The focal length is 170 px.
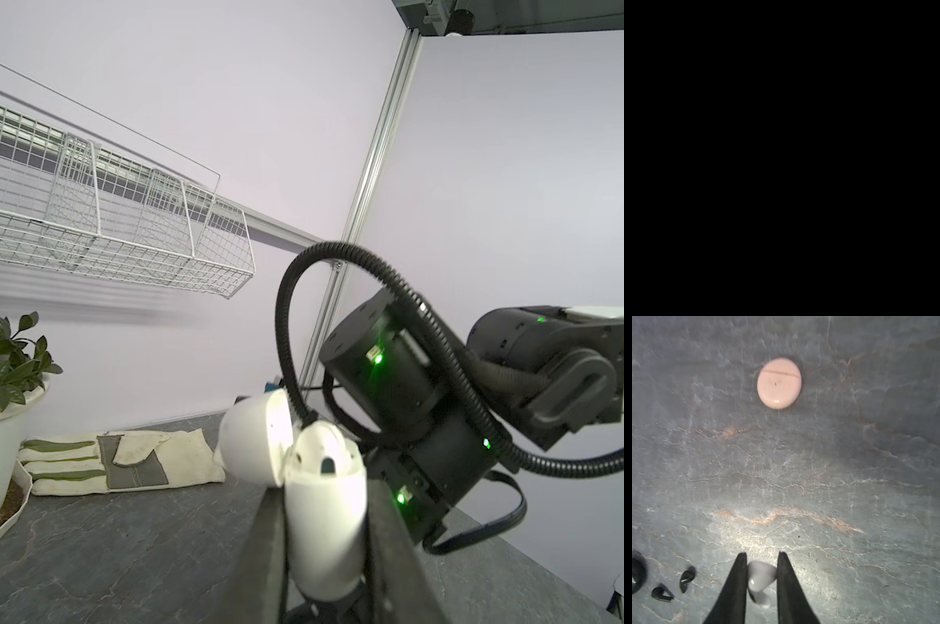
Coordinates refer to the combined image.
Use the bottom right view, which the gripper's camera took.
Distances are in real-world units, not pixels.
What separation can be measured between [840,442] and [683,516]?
0.224 meters

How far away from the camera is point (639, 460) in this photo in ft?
0.782

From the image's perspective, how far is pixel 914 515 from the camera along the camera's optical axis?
0.622ft

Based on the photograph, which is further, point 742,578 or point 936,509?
point 936,509

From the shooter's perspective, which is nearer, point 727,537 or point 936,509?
point 936,509

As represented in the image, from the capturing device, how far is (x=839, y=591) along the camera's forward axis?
20.1 centimetres

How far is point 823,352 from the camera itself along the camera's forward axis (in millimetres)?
196

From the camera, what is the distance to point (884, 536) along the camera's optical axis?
19.4cm

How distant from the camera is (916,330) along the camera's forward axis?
184mm

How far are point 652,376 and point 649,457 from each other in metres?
0.116

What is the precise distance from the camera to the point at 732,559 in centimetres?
21.9

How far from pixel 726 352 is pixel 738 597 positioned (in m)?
0.247

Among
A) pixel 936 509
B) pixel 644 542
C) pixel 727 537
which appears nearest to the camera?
pixel 936 509

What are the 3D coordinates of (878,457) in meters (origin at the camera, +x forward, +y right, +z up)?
(0.192, 0.092, 0.012)

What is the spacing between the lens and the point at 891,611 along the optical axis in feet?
0.641

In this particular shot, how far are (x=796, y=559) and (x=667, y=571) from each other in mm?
192

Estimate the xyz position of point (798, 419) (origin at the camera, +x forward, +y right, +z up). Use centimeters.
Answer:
(20.2, 1.3, 5.5)
